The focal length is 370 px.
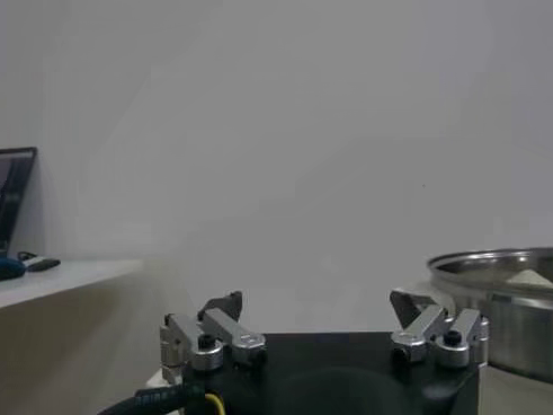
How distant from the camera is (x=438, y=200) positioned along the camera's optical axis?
0.648 m

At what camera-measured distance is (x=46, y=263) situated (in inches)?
23.55

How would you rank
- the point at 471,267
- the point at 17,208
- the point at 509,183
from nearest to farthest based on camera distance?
the point at 471,267 < the point at 509,183 < the point at 17,208

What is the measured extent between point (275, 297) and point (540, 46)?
0.650 metres

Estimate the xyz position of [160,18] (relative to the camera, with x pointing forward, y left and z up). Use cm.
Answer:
(72.5, 22.2, 36.2)

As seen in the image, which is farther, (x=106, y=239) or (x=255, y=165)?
(x=106, y=239)

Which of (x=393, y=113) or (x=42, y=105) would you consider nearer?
(x=393, y=113)

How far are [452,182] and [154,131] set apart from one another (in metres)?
0.565

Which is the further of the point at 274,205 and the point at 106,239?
the point at 106,239

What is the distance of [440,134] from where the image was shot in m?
0.645

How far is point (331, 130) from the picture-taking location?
0.676 m

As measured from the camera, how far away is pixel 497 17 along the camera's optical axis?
24.69 inches

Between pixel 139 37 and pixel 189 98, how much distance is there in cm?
15.8

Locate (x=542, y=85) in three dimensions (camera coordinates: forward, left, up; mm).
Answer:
(617, -466, 214)

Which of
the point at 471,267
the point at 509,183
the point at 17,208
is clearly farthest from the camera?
the point at 17,208

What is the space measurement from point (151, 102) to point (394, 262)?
1.813 ft

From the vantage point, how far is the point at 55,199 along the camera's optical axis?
0.765 meters

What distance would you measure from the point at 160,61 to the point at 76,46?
0.179 m

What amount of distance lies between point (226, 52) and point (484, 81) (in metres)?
0.473

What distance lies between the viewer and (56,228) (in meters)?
0.765

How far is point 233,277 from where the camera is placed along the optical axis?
0.711m

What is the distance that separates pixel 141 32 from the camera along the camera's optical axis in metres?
0.732

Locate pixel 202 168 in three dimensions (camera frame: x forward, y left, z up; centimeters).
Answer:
(71.7, 14.0, 7.4)
